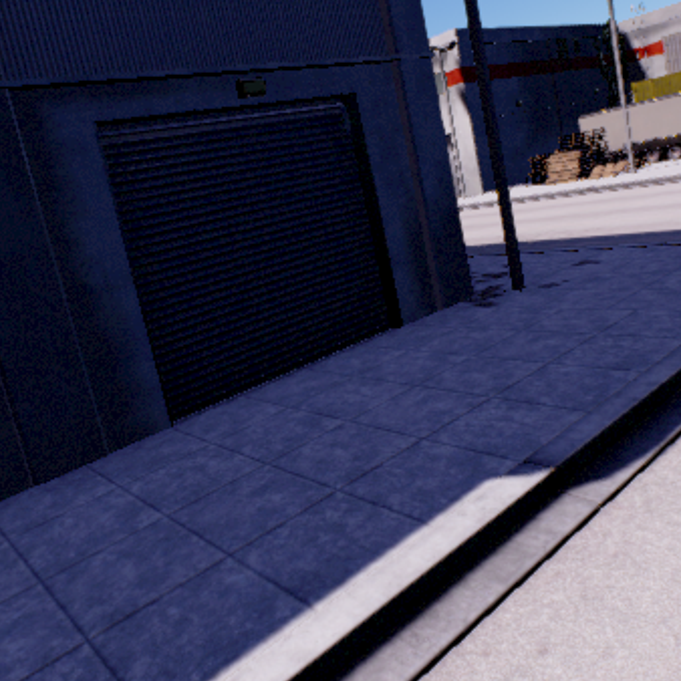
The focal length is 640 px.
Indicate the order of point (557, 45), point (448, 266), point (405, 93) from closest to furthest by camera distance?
point (405, 93), point (448, 266), point (557, 45)

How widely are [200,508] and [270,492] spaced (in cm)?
73

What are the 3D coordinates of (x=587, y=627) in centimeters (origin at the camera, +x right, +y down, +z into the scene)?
(161, 186, 447)

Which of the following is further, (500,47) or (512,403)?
(500,47)

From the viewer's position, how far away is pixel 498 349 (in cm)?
968

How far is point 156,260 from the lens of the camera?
31.2ft

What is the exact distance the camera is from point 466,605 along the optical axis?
4.79 m

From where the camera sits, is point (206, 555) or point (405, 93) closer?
point (206, 555)

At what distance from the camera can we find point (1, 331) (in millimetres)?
7704

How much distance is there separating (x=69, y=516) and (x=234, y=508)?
2.00 m

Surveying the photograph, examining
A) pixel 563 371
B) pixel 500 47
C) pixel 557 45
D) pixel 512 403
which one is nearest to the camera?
pixel 512 403

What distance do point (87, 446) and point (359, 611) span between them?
5235 mm

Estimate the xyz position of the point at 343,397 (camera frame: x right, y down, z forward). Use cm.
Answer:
(2, 77, 900)

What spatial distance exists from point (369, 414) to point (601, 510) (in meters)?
3.16

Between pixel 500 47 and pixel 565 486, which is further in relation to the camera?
pixel 500 47

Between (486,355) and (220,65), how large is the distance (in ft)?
19.6

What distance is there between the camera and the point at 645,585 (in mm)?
4743

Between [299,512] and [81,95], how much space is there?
6.17 m

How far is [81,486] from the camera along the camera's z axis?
782 cm

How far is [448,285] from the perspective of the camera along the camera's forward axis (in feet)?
42.5

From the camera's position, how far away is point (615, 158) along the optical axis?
143 feet

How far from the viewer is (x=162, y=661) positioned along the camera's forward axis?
178 inches

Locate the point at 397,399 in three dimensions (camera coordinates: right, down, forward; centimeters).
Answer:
(73, 74, 850)
